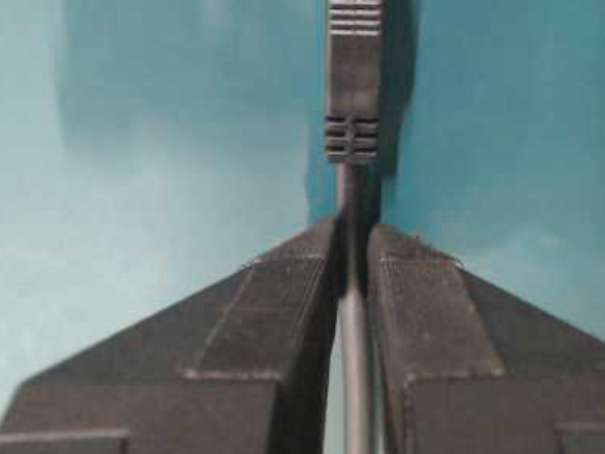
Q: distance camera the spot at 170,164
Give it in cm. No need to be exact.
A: ~16 cm
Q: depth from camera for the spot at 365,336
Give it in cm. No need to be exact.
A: ~17 cm
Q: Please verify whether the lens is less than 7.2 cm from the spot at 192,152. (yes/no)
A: no
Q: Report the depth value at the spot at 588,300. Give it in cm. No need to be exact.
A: ~17 cm
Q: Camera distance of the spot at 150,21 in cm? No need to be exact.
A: ~15 cm
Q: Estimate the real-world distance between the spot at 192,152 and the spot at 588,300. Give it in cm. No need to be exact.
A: ~7 cm
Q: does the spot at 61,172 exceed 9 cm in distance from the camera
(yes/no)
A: yes
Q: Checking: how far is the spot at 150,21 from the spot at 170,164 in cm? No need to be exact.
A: ~2 cm
